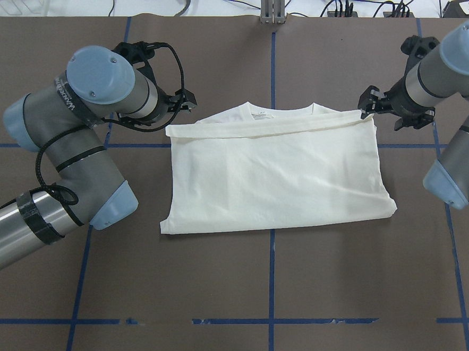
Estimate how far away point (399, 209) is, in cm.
84.4
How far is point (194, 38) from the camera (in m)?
1.020
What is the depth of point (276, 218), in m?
0.813
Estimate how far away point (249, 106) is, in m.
0.931
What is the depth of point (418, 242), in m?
0.819
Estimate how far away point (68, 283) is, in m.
0.783
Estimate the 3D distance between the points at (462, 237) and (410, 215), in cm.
11.9
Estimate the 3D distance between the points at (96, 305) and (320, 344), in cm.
46.2
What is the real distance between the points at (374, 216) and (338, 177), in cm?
12.0
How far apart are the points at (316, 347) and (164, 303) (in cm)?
32.1
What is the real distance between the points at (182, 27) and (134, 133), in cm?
34.7
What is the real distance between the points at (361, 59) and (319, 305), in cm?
64.1
